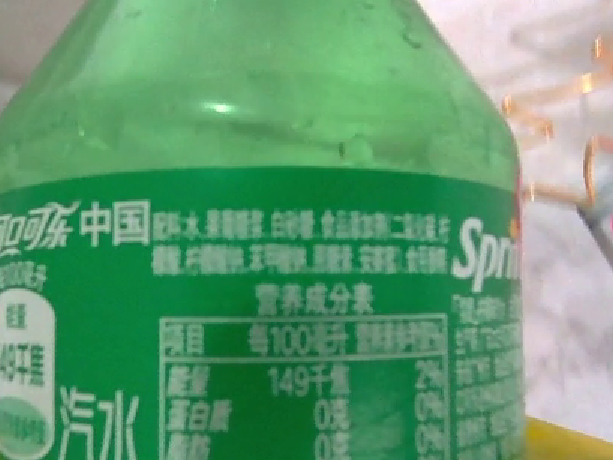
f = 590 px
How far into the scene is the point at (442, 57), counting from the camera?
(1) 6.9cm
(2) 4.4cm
(1)
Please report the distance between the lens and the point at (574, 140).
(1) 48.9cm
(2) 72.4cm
(2)
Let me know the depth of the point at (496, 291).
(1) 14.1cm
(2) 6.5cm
(2)
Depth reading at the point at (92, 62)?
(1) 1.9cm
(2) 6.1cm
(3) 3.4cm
(2)
